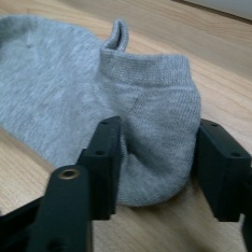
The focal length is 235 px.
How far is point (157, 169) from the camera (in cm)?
8.8
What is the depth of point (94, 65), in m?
0.121
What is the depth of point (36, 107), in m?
0.122
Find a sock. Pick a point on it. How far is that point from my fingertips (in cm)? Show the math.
Where the fingertips would meet: pixel (155, 142), depth ≈ 11.2 cm
Sock: pixel (72, 81), depth ≈ 12.2 cm
Forward = object depth - fingertip depth = 12.2 - 11.2 = 1.0 cm
Right of the fingertips ≈ -4.3 cm
Down from the fingertips ≈ -3.1 cm
Distance = sqrt(forward^2 + right^2 + down^2) = sqrt(1.0^2 + (-4.3)^2 + (-3.1)^2) = 5.4 cm
